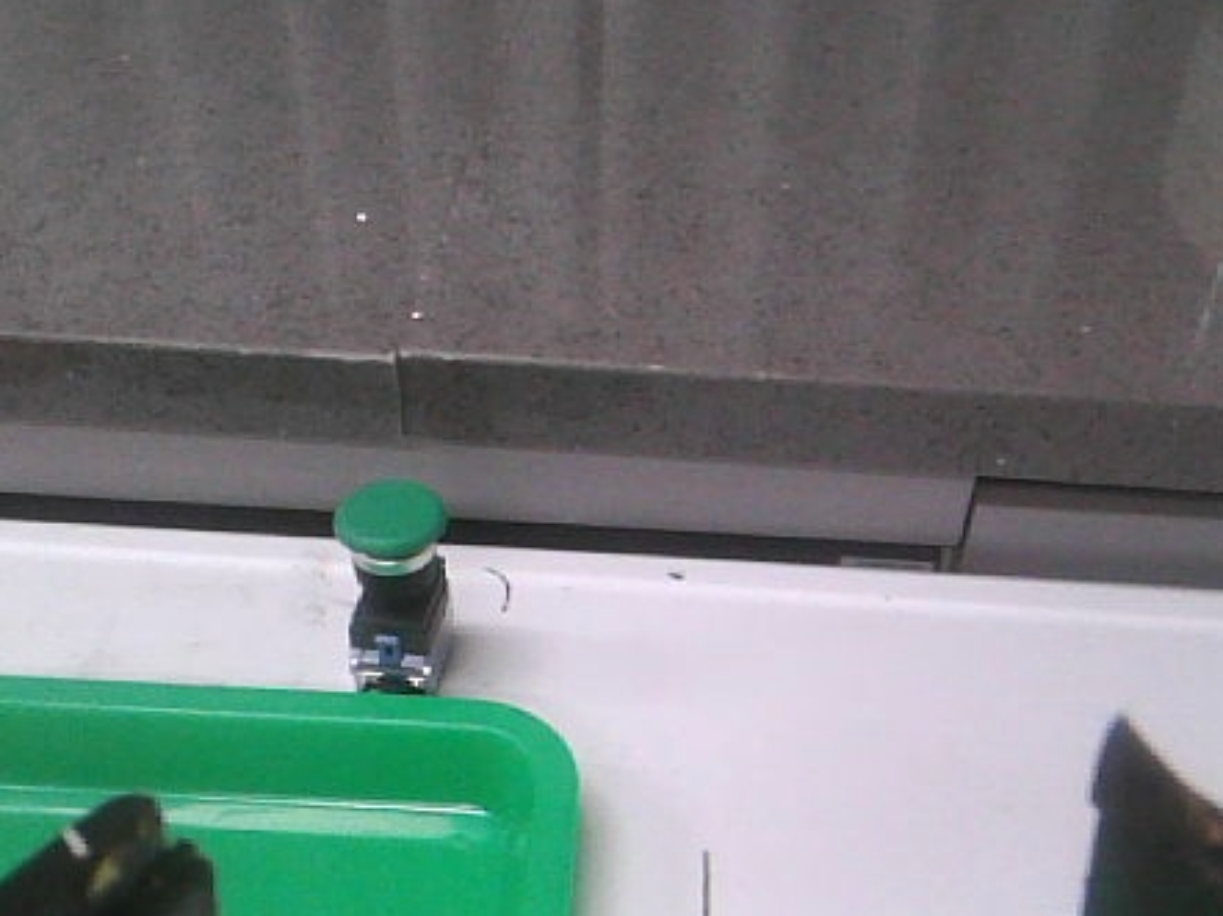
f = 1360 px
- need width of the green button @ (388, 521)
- 0.037 m
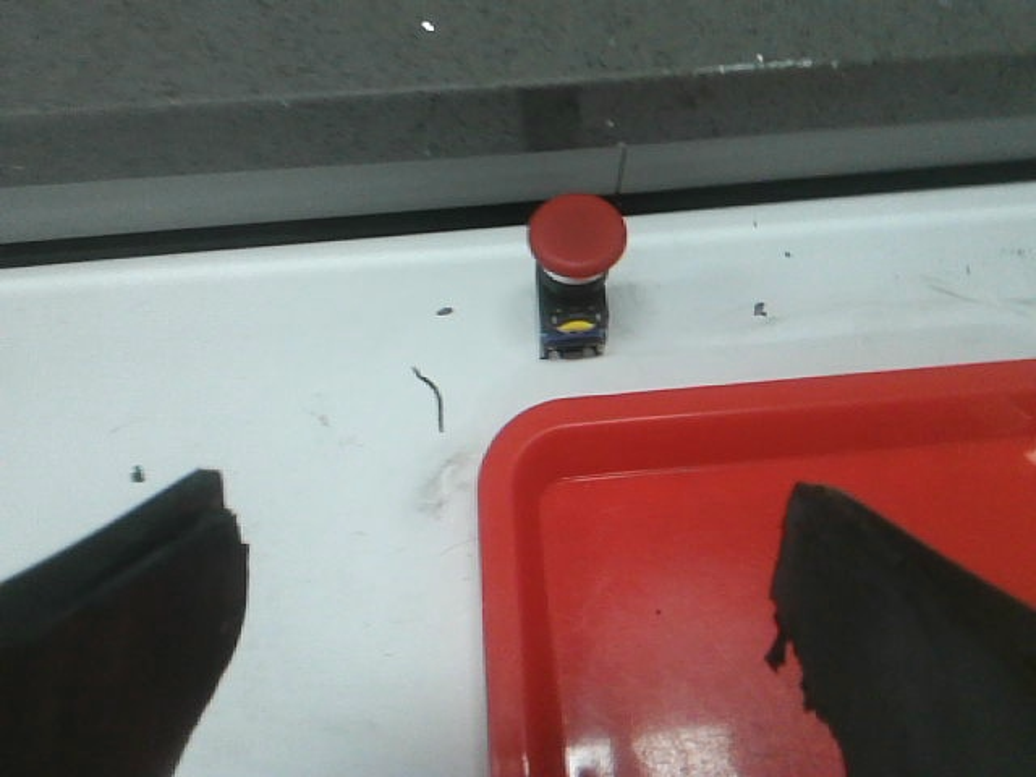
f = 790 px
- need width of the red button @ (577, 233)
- 0.037 m
